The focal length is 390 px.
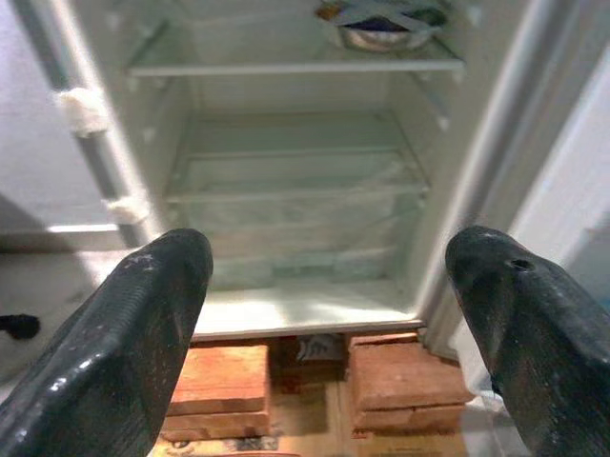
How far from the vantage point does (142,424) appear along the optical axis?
6.6 cm

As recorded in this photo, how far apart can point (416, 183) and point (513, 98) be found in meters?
0.206

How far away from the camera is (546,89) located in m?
0.338

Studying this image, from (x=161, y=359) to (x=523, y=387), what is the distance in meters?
0.067

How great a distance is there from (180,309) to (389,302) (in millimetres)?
646

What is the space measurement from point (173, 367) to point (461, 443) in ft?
2.737

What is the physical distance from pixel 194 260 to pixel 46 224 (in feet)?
3.631

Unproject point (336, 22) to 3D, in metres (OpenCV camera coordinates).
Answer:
(0.037, -0.238, 0.449)

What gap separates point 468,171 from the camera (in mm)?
451

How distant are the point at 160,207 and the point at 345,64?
11.56 inches

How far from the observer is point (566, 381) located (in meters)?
0.060

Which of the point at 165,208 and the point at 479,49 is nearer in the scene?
the point at 479,49

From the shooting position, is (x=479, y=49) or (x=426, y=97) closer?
(x=479, y=49)

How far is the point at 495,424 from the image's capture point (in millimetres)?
766

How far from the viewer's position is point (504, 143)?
39.6 centimetres

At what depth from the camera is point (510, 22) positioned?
35.8cm

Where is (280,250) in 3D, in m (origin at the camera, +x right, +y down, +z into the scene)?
(-0.041, 0.039, 0.647)

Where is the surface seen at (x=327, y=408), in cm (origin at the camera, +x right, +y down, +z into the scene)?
(4.5, 36.8, 78.6)

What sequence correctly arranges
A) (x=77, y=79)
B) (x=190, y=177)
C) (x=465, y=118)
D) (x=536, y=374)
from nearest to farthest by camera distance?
(x=536, y=374), (x=77, y=79), (x=465, y=118), (x=190, y=177)

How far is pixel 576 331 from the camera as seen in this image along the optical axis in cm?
5.9

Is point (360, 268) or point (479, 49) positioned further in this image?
point (360, 268)

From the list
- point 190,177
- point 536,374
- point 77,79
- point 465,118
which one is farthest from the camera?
point 190,177

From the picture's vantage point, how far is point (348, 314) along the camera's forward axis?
67.4cm
